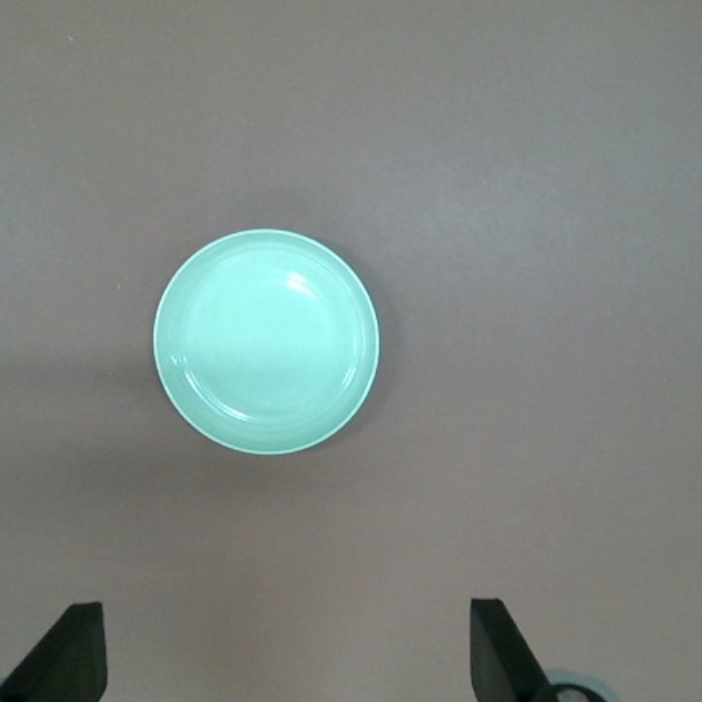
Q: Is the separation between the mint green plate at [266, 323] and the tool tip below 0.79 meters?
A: yes
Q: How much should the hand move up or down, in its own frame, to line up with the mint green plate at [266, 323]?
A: 0.070 meters up
